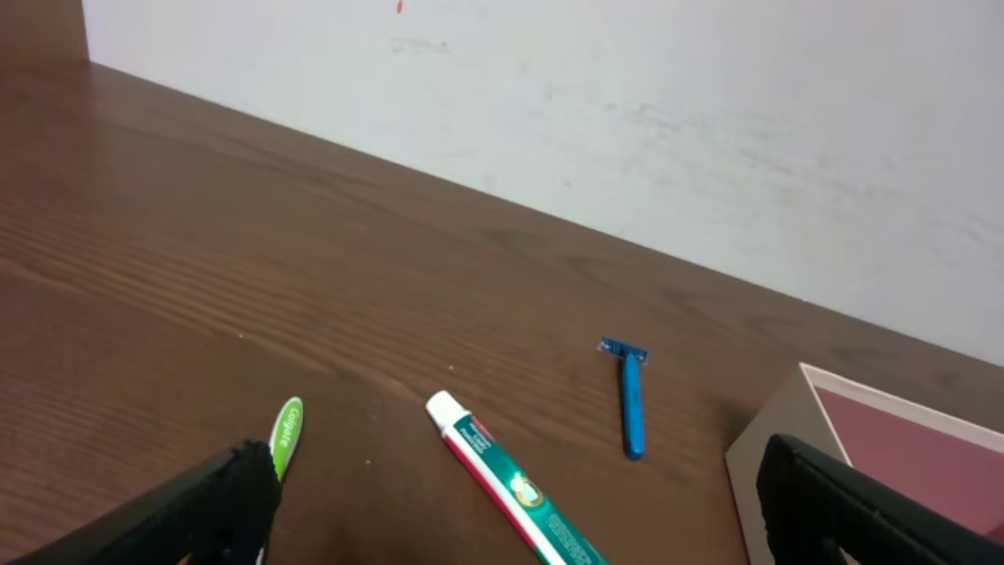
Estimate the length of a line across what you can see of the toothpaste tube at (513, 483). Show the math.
Real size ~ 2.0 cm
Endpoints: (495, 501), (524, 474)
Size in the image = sqrt((524 - 495)**2 + (501 - 474)**2) = 40 px
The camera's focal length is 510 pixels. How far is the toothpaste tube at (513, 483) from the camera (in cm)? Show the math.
Depth = focal length * real size / size in the image = 510 * 2.0 / 40 = 25.5 cm
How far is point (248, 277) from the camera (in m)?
0.366
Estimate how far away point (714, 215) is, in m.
0.593
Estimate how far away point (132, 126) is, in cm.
49.7
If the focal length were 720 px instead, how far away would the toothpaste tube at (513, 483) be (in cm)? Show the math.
Depth = focal length * real size / size in the image = 720 * 2.0 / 40 = 36.0 cm
